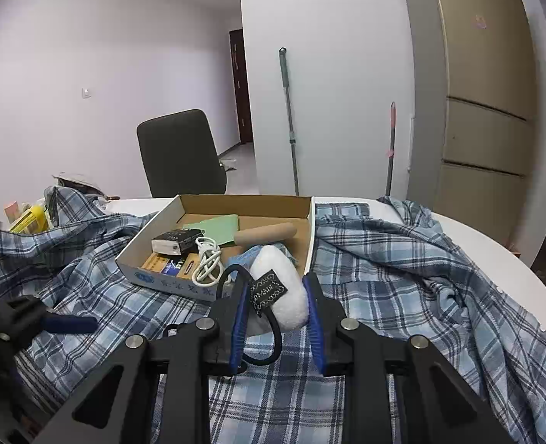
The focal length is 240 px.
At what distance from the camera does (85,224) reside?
12.09 inches

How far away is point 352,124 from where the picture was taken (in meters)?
1.192

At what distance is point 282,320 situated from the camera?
3.95 inches

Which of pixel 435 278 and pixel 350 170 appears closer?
pixel 435 278

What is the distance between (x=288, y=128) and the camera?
51.29 inches

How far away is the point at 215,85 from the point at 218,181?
8.726ft

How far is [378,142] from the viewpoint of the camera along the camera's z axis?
1.196 meters

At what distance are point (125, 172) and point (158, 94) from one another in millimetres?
941

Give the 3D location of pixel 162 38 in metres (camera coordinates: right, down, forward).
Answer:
(-1.228, -2.034, 1.816)

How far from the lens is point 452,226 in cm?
33.4

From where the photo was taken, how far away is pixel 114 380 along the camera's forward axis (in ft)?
0.158

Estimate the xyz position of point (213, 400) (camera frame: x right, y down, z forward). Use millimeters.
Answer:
(-50, 150, 152)

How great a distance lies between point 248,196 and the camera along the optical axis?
37.8 centimetres

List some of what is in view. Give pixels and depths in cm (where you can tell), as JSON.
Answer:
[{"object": "white fluffy pom-pom hair tie", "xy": [286, 284]}, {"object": "fridge", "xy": [478, 107]}, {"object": "white cable", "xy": [207, 261]}, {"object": "cardboard box", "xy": [213, 238], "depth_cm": 34.1}, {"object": "dark chair", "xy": [182, 154], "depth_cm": 103.0}, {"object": "plaid cloth", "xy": [409, 288], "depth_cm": 23.0}]

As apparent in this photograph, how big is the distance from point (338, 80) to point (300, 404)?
4.423ft

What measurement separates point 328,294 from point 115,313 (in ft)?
0.855

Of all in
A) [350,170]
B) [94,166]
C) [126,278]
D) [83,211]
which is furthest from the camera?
[94,166]

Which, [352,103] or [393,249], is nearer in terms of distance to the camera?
[393,249]
